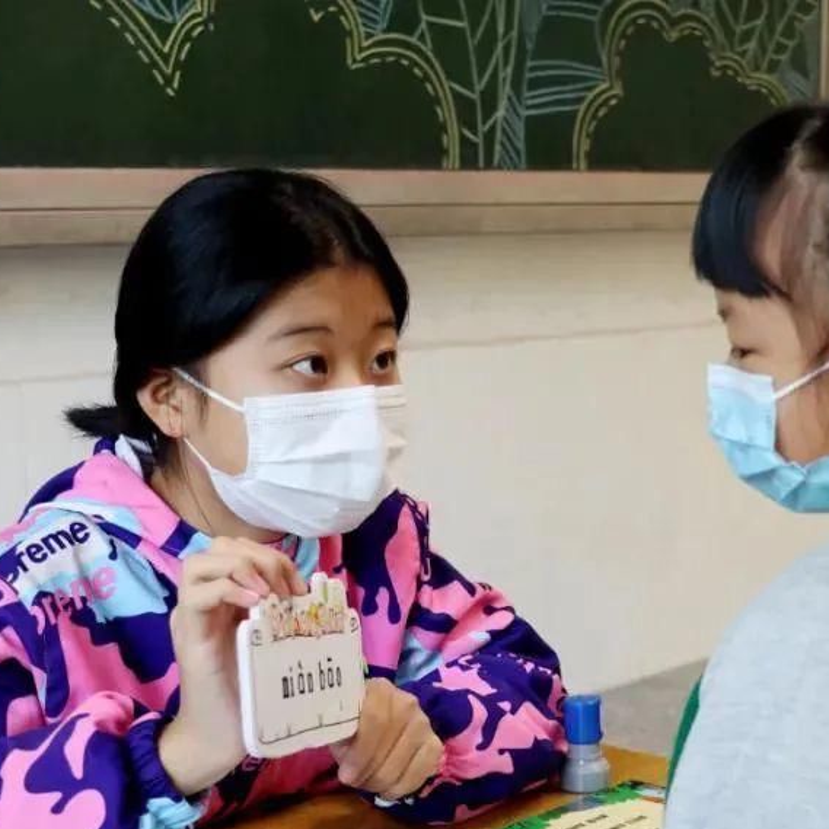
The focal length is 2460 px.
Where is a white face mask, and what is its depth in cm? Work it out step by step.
Pixel: (312, 456)
Opposite edges: (209, 481), (404, 436)
Apparent size = sqrt((404 - 209)**2 + (481 - 436)**2) = 200 px
True size ~ 14.0 cm
Depth = focal length * true size / apparent size = 2460 * 14.0 / 200 = 172.2 cm
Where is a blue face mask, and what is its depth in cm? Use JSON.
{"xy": [759, 442], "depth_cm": 145.8}
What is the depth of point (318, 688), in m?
1.527
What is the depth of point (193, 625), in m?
1.495
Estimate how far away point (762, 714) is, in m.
1.286
